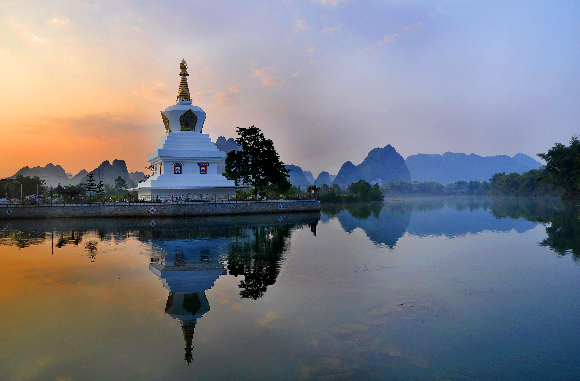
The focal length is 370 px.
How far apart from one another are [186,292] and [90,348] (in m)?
3.13

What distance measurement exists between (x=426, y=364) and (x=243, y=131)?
36059 mm

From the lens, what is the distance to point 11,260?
1360 centimetres

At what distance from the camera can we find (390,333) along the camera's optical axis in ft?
22.0

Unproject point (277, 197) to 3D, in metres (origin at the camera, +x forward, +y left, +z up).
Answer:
(39.78, 1.32, -0.73)

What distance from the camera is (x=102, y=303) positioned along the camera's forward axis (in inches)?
337

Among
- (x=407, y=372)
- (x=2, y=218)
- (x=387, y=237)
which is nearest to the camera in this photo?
(x=407, y=372)

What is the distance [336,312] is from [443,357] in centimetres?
243

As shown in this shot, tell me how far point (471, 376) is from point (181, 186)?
32.1 m

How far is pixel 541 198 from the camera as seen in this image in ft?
245

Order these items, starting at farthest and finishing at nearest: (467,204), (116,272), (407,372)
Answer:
(467,204)
(116,272)
(407,372)

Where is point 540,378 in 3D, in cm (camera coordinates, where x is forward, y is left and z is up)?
(527, -356, -267)

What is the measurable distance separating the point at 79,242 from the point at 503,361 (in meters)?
18.4

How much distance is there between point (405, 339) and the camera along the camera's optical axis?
6461 millimetres

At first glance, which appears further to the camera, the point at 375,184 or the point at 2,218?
the point at 375,184

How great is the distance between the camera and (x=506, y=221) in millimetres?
27828

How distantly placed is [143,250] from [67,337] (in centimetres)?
891

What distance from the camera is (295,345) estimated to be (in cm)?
627

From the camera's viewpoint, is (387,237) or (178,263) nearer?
(178,263)

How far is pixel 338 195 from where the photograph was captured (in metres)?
69.0

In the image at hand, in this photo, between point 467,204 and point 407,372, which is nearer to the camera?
point 407,372

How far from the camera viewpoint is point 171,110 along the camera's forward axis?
37.4 metres

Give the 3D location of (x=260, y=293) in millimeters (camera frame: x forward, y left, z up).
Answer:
(9242, 741, -2552)
